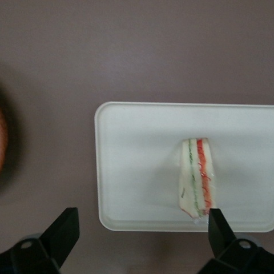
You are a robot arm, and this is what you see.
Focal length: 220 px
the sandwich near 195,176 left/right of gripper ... right
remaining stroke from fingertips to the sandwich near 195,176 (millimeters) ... 208
